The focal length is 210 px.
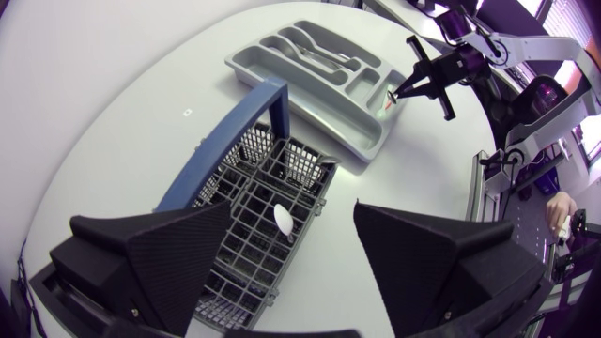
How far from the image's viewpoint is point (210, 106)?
415 mm

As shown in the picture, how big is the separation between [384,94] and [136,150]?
565 mm

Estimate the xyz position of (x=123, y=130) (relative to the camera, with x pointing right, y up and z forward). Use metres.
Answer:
(-0.390, 0.053, 0.379)

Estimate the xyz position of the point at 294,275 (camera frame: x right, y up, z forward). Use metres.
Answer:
(0.004, -0.177, 0.272)

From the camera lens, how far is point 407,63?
0.55 meters

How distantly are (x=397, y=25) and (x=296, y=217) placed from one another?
2.907 feet

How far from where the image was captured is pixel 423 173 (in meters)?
0.36

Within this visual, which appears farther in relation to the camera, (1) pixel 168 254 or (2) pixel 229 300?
(2) pixel 229 300

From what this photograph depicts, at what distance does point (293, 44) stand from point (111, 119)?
49.8 cm

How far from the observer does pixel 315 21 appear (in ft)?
2.06

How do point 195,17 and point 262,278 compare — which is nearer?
point 262,278

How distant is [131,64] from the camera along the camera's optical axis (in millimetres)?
436

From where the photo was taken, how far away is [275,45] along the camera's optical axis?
0.48 metres

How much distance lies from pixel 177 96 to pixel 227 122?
1.271 ft

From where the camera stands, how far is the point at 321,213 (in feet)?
1.05

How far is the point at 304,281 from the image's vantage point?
0.881 ft

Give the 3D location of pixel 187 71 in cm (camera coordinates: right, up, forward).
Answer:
(-26.7, 20.8, 47.1)

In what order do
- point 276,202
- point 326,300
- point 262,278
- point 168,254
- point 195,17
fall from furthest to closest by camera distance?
point 195,17, point 326,300, point 276,202, point 262,278, point 168,254

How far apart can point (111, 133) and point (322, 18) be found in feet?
2.45

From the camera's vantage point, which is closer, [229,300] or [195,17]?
[229,300]

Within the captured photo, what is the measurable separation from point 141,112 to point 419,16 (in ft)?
4.28

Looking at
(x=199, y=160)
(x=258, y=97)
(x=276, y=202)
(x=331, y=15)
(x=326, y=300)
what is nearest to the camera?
(x=199, y=160)

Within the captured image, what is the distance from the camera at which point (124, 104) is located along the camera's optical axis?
1.362 ft
